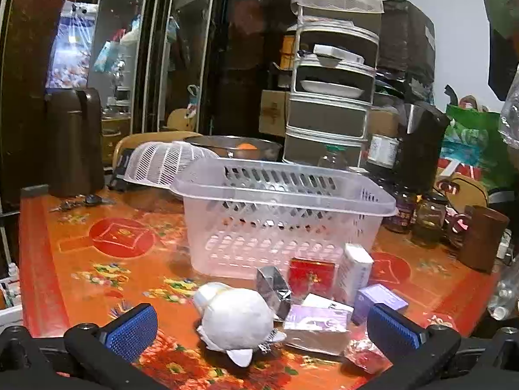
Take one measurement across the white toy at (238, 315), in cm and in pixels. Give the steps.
Real size ≈ 6.9 cm
Edges: (203, 341), (263, 298)
Apparent size = √((263 − 203)² + (341 − 298)²) = 74 px
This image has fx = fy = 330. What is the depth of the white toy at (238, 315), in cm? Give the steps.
Distance from the camera = focal length × real size ÷ apparent size = 330 × 6.9 ÷ 74 = 30.8 cm
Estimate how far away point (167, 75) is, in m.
1.247
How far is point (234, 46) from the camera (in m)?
1.371
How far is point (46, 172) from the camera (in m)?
0.676
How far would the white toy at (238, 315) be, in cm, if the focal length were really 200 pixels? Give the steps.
Distance from the camera = focal length × real size ÷ apparent size = 200 × 6.9 ÷ 74 = 18.6 cm
